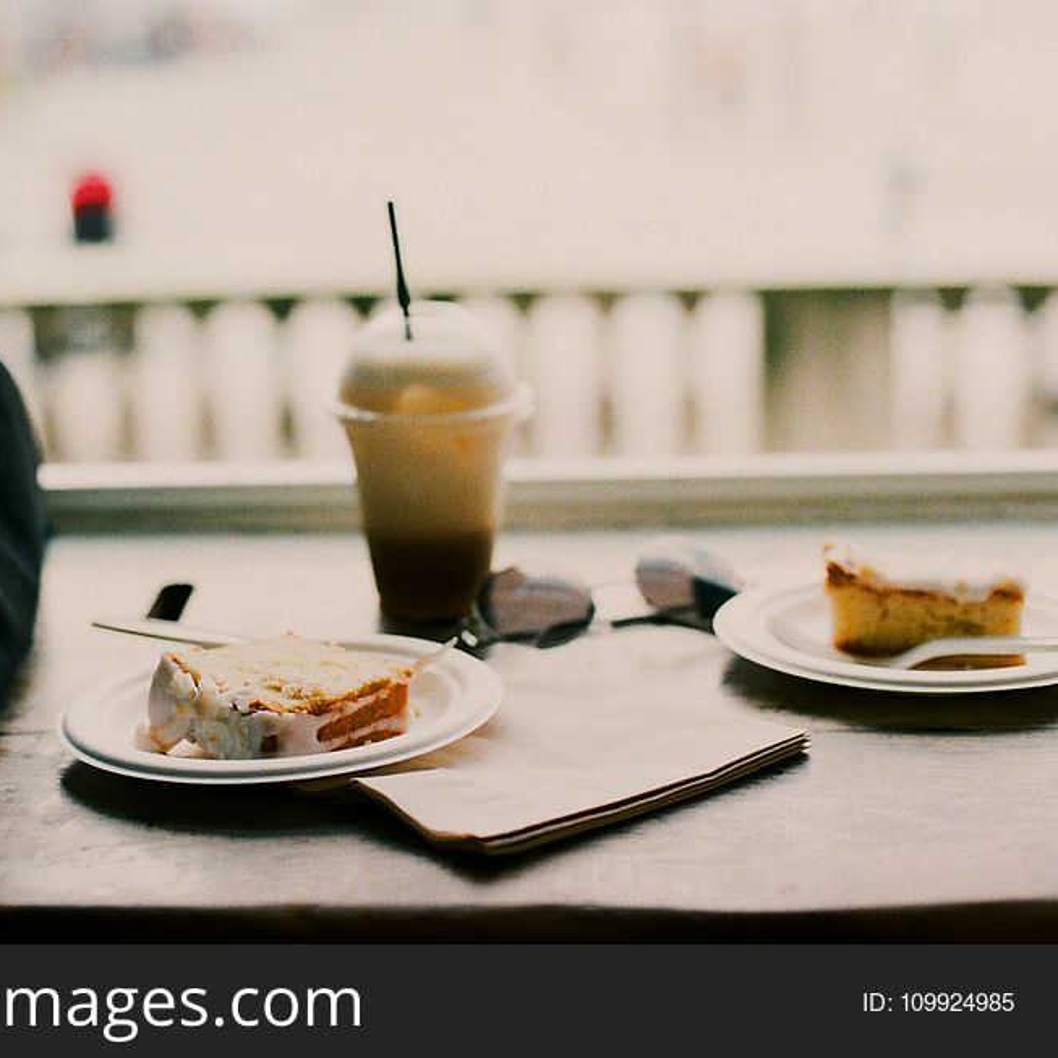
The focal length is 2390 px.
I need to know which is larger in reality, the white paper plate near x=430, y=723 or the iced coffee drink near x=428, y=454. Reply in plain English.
Going by longest dimension, the larger of the white paper plate near x=430, y=723 and the iced coffee drink near x=428, y=454 is the white paper plate.
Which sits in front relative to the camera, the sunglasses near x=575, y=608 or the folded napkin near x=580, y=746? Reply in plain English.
Between the sunglasses near x=575, y=608 and the folded napkin near x=580, y=746, the lens is nearest to the folded napkin.
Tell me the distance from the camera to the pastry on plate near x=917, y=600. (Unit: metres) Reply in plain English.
The camera sees the pastry on plate near x=917, y=600 at a depth of 1.009 m.
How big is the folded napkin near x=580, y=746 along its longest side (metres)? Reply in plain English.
Based on the photo, the length of the folded napkin near x=580, y=746 is estimated at 0.196 m.
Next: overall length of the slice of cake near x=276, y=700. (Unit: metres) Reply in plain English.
Tip to tip, the slice of cake near x=276, y=700 measures about 0.101 m.
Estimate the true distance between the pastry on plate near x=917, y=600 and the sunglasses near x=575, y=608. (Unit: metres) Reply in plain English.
The straight-line distance between the pastry on plate near x=917, y=600 and the sunglasses near x=575, y=608 is 0.160 m.
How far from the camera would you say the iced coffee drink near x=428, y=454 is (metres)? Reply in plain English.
The iced coffee drink near x=428, y=454 appears at a camera distance of 1.082 m.
